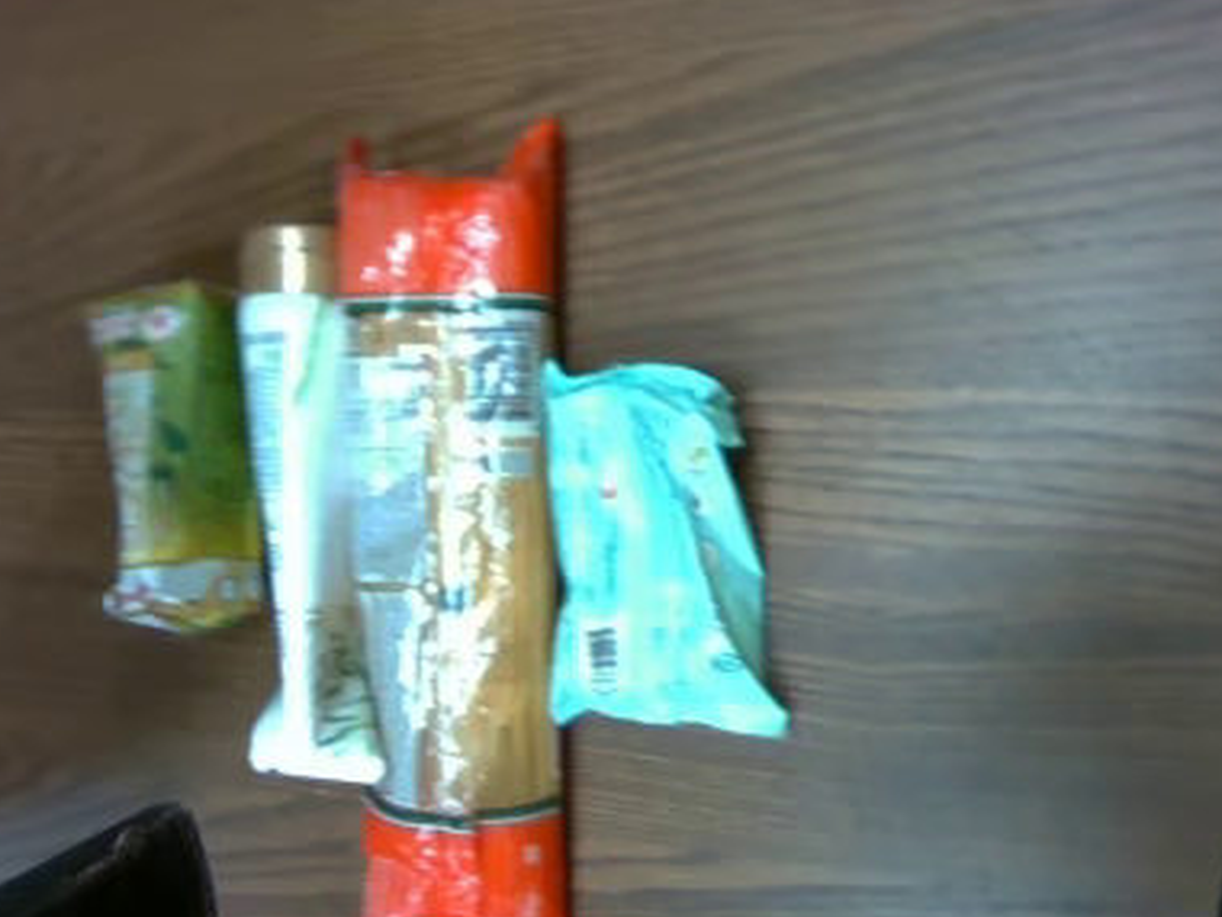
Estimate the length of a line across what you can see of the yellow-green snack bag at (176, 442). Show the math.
Actual span: about 13.3 cm
Edge pixels: (167, 285), (187, 632)
Span in the image = sqrt((187 - 167)^2 + (632 - 285)^2) = 348 px
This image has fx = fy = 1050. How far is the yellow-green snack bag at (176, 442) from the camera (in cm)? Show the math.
Distance = focal length * actual span / span in the image = 1050 * 13.3 / 348 = 40.1 cm
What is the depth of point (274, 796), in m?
0.44
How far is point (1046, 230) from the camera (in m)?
0.33
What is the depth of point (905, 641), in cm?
35.2
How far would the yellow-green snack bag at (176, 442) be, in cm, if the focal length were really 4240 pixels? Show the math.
Distance = focal length * actual span / span in the image = 4240 * 13.3 / 348 = 162.0 cm
